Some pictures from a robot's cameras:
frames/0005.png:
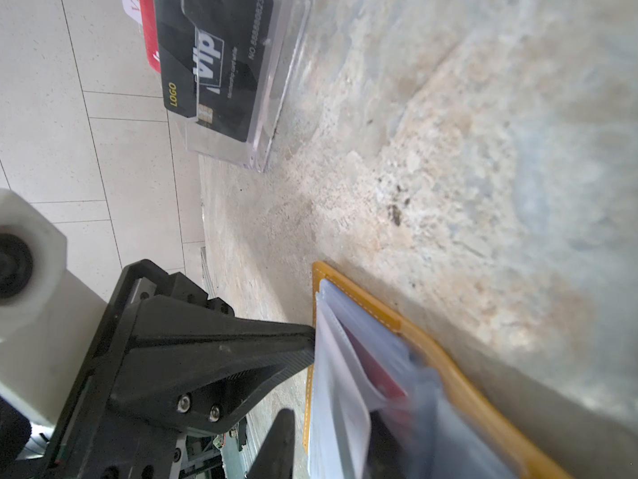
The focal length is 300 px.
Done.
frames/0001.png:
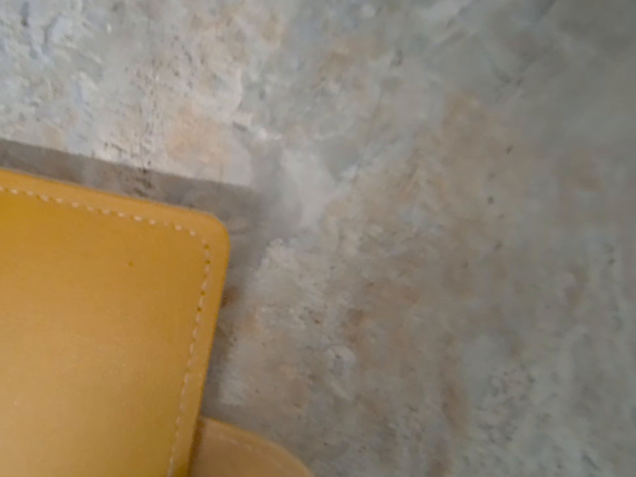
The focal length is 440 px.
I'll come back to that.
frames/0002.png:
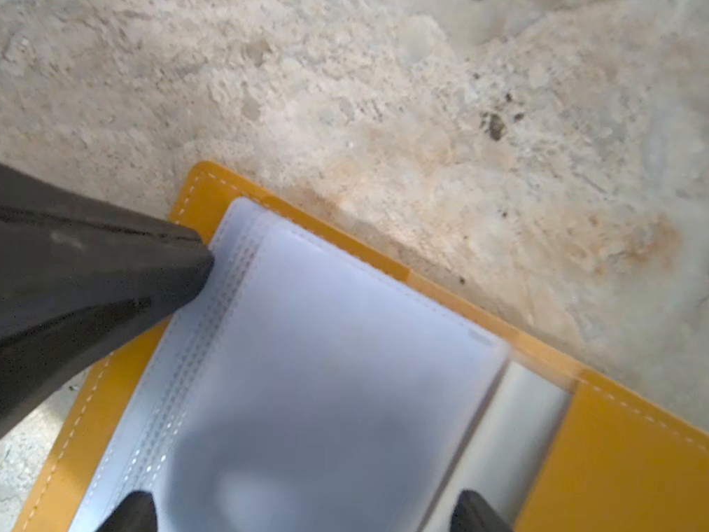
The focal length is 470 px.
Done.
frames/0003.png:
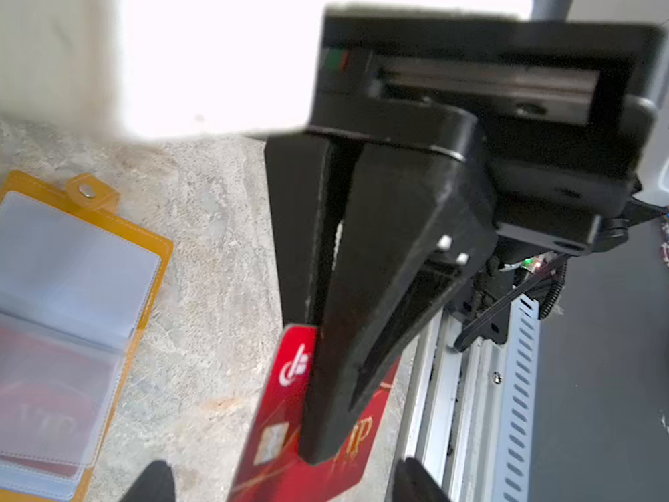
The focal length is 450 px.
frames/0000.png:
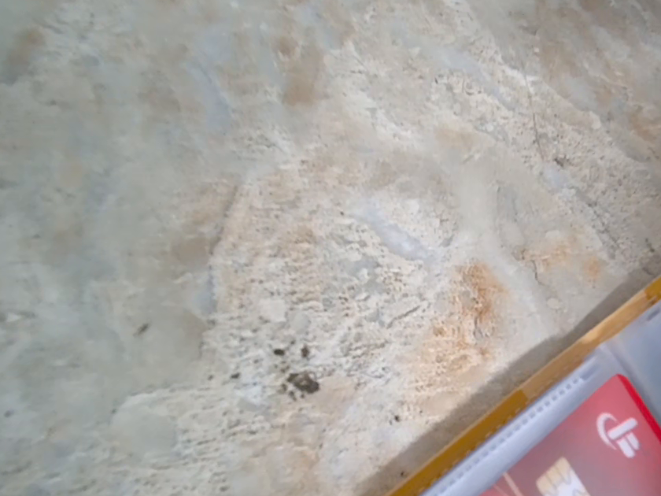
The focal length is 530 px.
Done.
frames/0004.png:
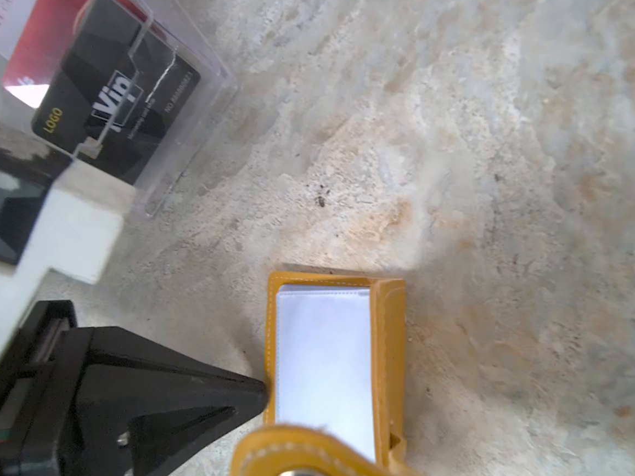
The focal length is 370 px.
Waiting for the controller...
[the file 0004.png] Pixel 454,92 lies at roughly 16.8 centimetres from the camera.
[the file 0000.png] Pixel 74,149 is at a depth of 12.0 centimetres.
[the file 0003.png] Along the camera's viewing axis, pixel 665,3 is 57.2 centimetres out.
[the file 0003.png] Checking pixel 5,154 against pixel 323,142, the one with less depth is pixel 323,142.
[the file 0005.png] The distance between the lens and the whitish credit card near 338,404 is 10.0 centimetres.
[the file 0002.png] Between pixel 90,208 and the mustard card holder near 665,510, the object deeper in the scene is the mustard card holder near 665,510.
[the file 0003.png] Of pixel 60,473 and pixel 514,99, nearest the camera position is pixel 514,99.
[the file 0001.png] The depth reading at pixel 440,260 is 9.3 centimetres.
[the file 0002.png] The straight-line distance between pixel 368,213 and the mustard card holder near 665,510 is 9.2 centimetres.
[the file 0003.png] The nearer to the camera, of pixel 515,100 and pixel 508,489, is pixel 515,100.
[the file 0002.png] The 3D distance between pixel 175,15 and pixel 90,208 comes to 6.1 centimetres.
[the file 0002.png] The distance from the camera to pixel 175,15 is 11.3 centimetres.
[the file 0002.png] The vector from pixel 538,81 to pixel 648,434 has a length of 8.0 centimetres.
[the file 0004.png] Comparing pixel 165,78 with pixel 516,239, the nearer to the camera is pixel 516,239.
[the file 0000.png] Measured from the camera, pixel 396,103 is 13.7 centimetres away.
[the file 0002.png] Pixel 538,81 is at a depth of 12.0 centimetres.
